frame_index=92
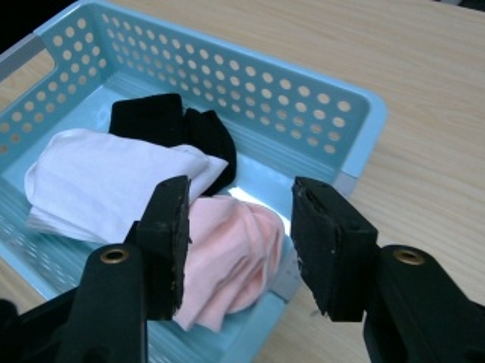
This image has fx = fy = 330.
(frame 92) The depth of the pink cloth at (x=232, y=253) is 227 millimeters.
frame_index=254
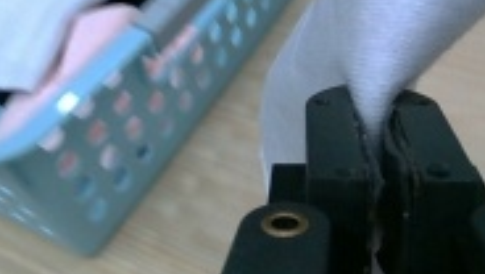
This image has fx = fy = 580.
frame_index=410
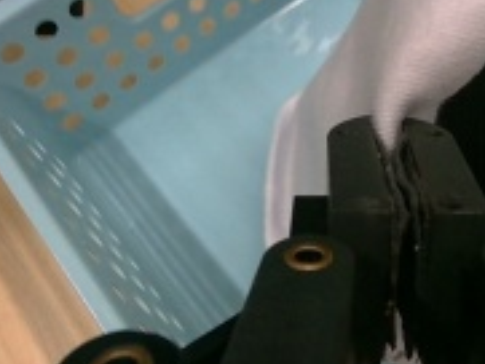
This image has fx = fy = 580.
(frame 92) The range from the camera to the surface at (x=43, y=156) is 258 millimeters.
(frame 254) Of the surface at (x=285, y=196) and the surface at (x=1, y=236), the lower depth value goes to the surface at (x=285, y=196).
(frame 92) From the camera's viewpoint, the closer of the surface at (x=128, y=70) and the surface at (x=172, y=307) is the surface at (x=172, y=307).
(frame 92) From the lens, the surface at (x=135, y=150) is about 253 millimeters away.
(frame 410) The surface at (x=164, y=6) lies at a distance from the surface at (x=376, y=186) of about 197 millimeters.
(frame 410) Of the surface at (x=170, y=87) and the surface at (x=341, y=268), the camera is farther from the surface at (x=170, y=87).
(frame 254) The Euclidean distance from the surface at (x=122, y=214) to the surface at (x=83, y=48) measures 88 millimeters.
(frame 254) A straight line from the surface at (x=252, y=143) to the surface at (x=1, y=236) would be 112 millimeters long.
